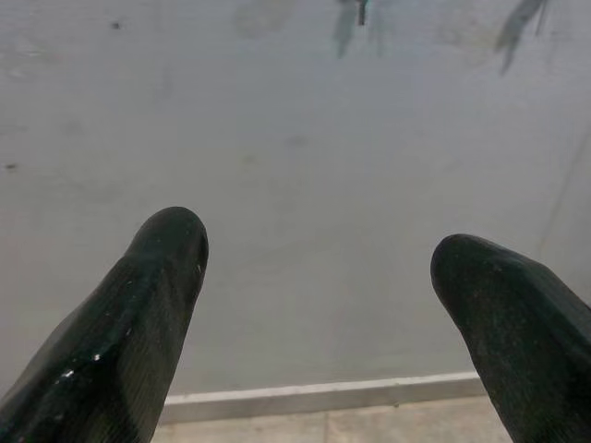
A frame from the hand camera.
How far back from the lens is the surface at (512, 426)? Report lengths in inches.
2.9 inches.
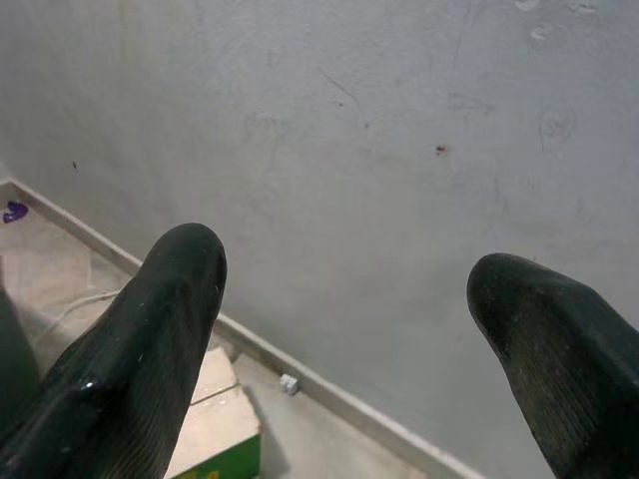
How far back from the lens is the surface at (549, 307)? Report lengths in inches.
2.9 inches.
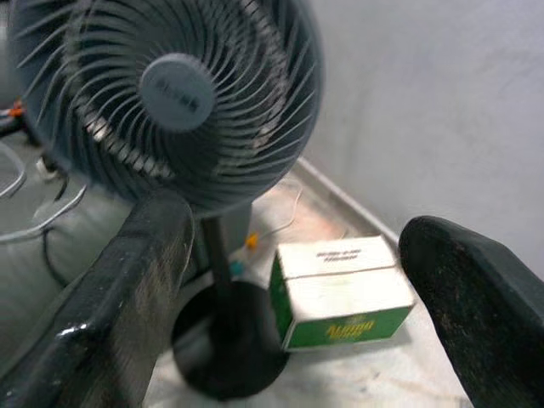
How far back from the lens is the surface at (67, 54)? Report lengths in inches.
10.0 inches.
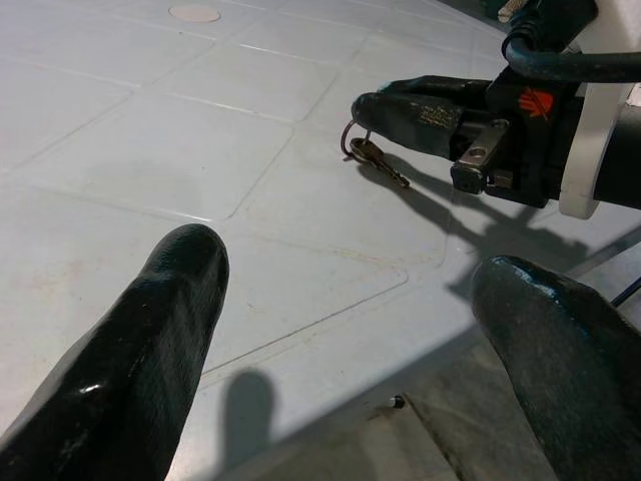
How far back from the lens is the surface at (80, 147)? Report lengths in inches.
8.5 inches.
